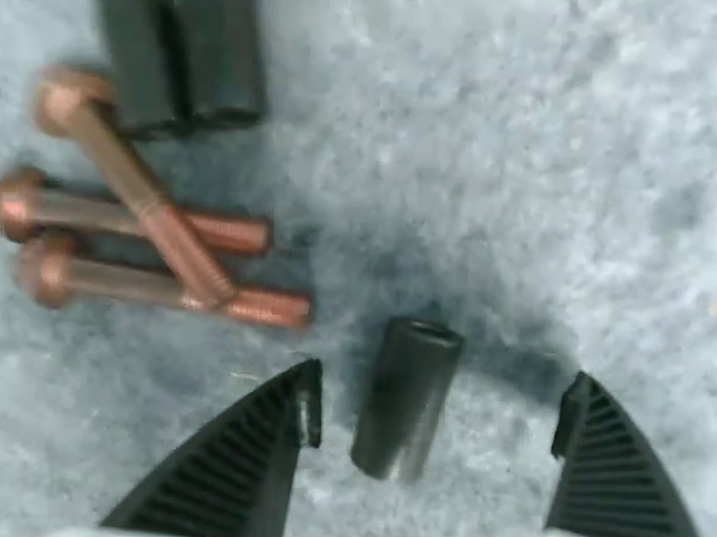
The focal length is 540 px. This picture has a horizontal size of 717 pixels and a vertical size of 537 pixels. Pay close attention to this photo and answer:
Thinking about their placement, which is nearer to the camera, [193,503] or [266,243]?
[193,503]

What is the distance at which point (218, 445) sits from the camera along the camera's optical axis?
9.2 cm

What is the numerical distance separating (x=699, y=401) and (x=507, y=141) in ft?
0.228

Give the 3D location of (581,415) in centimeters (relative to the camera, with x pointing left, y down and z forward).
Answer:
(-4.4, 2.9, 10.5)

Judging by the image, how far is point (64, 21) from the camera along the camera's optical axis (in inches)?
5.65

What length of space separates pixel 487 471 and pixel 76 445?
10.9cm

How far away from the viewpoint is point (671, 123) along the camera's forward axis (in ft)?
0.375

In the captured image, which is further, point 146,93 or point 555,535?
point 146,93

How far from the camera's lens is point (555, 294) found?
0.120 meters

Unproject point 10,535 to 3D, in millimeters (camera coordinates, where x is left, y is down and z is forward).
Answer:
(100, 77, 154)

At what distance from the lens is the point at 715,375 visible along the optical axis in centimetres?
11.4

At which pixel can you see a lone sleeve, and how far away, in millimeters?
[404,397], 116 millimeters

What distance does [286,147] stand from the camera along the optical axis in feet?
0.433

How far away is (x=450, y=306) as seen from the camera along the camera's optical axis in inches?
4.92

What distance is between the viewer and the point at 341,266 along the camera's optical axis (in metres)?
0.130

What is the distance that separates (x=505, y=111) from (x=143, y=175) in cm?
8.4
